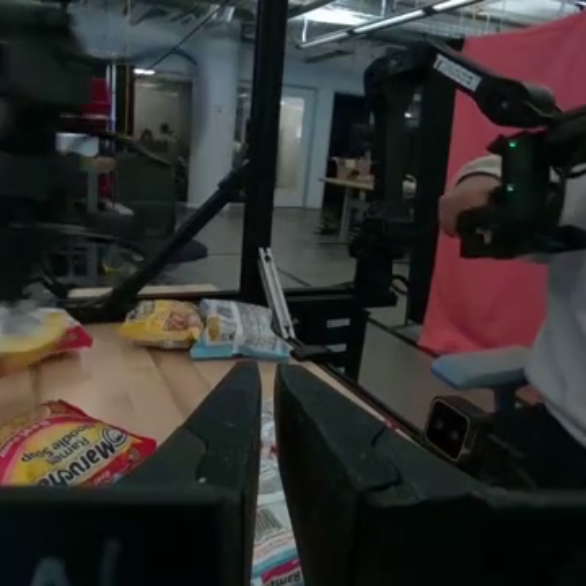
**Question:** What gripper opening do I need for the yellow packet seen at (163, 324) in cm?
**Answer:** 10.3cm

